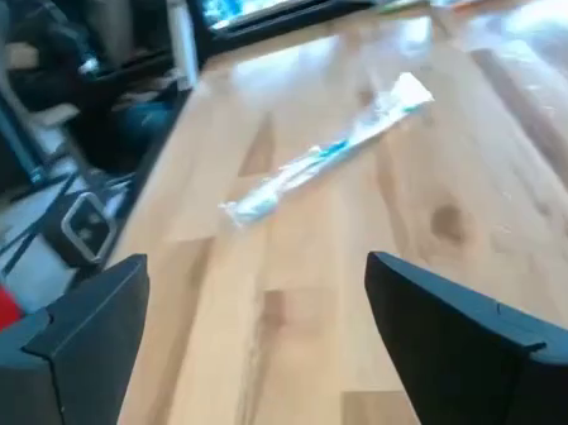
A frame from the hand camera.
* **forward reach from the jaw tips to the wrapped toothbrush:** 22 cm
* **the wrapped toothbrush lateral displacement relative to the gripper:** Right by 7 cm
